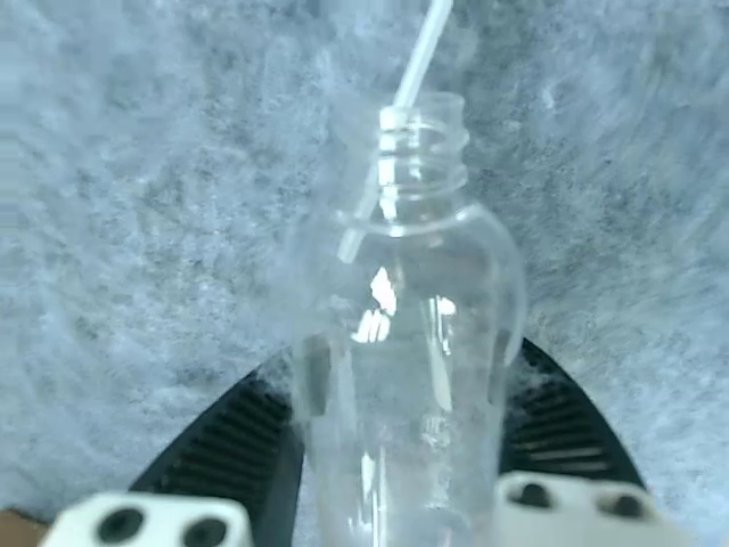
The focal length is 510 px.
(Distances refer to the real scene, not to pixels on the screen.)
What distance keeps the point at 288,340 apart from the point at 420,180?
0.05 metres

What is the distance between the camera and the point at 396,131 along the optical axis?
0.10 m

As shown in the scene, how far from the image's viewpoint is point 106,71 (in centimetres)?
9.8

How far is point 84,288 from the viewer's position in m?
0.12

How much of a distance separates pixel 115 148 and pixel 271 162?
0.03 m

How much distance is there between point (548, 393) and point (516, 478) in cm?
2.8

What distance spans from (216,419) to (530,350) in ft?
0.23

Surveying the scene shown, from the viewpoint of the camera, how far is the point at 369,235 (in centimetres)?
11.2

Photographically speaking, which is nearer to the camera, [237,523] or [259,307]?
[237,523]

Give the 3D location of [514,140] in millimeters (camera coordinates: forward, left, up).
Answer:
(114, -33, 29)

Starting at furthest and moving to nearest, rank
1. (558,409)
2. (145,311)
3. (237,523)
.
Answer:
(145,311) → (558,409) → (237,523)

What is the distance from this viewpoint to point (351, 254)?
0.11 meters

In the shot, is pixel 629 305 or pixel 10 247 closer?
pixel 10 247

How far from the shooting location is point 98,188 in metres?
0.11

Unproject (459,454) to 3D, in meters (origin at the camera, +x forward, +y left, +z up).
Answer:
(0.120, -0.022, -0.042)

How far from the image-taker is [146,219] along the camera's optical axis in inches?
4.50

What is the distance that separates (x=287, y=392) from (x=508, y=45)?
8.6 centimetres

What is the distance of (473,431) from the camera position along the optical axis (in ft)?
0.39

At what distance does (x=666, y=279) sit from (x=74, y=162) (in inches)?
5.76

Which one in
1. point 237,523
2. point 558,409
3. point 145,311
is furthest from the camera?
point 145,311

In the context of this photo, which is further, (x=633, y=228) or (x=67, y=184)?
(x=633, y=228)

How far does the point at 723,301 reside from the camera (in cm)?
14.4

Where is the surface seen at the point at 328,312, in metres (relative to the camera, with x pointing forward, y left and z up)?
(0.119, 0.008, -0.009)
